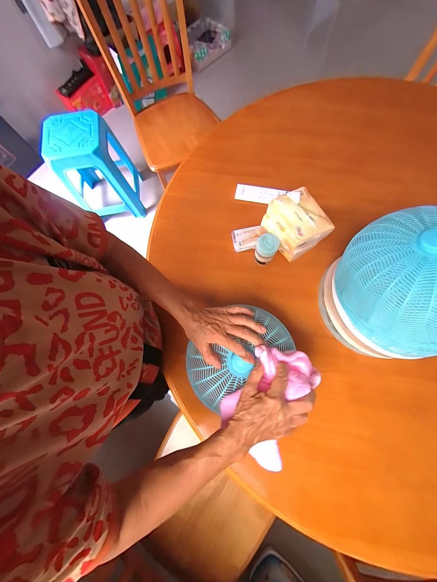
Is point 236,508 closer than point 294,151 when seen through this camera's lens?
No

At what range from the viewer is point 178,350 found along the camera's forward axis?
19.62 inches

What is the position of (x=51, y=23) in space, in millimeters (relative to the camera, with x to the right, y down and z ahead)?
(-957, -1537, 1230)

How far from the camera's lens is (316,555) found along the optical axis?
88.6cm

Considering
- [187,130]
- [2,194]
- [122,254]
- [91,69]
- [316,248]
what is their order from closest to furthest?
[2,194] < [122,254] < [316,248] < [187,130] < [91,69]

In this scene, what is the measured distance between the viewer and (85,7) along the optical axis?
2.567 ft

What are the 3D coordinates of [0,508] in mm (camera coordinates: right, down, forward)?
(-171, 170, 168)

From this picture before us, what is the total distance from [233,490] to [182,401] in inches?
19.58

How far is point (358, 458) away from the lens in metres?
0.426

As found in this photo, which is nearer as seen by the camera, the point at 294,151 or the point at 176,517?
the point at 294,151

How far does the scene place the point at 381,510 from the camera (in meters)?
0.405

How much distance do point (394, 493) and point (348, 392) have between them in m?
0.188

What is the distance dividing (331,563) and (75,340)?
1.355 metres

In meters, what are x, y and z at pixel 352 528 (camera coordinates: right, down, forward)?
(0.248, 0.439, 0.396)

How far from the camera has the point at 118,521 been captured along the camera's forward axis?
0.820ft

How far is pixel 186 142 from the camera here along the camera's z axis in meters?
1.024

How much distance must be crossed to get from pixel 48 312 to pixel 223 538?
876mm

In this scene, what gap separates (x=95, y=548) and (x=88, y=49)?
7.660 feet

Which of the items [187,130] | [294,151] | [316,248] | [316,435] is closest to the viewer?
[316,435]

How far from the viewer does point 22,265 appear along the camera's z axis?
19.9 cm

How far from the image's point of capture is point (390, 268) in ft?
1.069

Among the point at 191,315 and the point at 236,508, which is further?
the point at 236,508

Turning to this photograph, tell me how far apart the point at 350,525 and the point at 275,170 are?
81.2 centimetres
